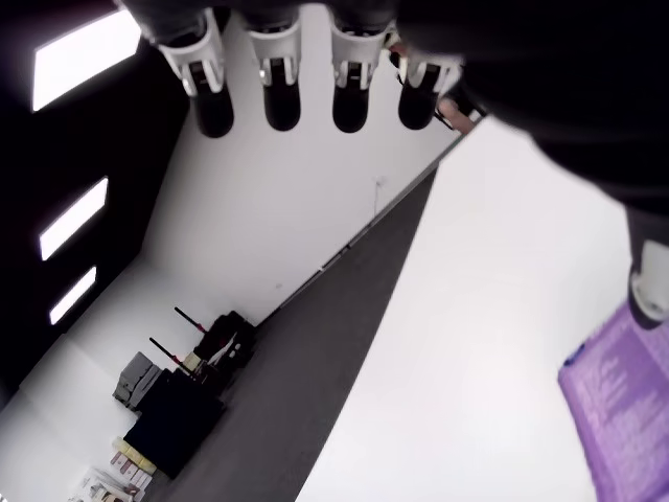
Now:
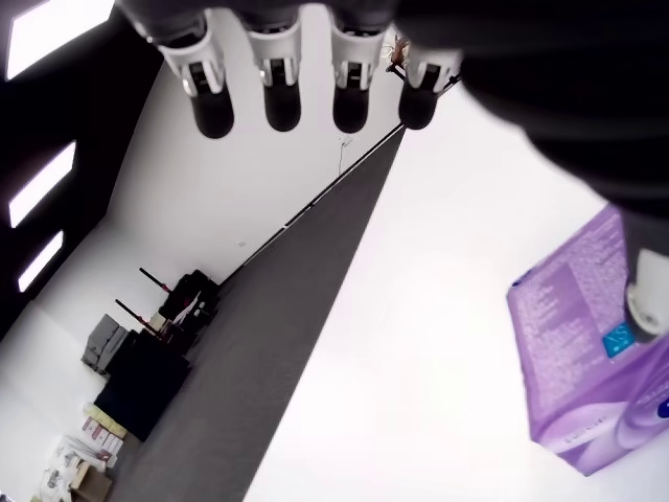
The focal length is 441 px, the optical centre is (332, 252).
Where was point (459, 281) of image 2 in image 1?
[503, 337]
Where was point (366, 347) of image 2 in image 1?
[402, 406]
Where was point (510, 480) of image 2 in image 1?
out of view
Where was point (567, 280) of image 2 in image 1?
[633, 348]
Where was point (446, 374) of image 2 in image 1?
[488, 441]
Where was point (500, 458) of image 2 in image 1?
out of view
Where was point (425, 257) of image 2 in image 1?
[466, 309]
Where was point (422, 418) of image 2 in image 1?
[460, 488]
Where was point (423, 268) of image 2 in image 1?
[464, 321]
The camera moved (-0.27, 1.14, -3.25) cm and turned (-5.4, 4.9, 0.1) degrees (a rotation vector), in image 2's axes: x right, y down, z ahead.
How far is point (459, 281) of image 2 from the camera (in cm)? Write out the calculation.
Same point in image 1: (503, 337)
Lens distortion: too large to triangulate
Estimated depth ≈ 39.3 cm
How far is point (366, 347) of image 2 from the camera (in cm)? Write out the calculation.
Same point in image 1: (402, 406)
Lens distortion: too large to triangulate
Estimated depth ≈ 45.3 cm
